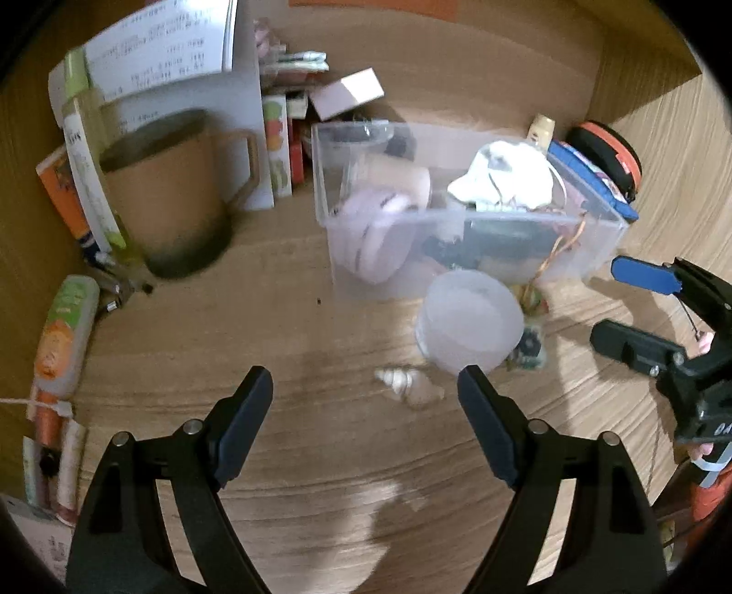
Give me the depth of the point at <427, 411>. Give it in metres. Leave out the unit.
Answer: 0.144
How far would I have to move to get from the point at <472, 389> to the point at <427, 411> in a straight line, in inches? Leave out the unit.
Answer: 2.2
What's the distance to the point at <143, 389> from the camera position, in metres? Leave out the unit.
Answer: 0.132
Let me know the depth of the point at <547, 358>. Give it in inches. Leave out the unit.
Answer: 6.6
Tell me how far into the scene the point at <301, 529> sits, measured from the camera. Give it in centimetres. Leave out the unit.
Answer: 9.8
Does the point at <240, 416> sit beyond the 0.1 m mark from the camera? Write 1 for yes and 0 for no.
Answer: 0
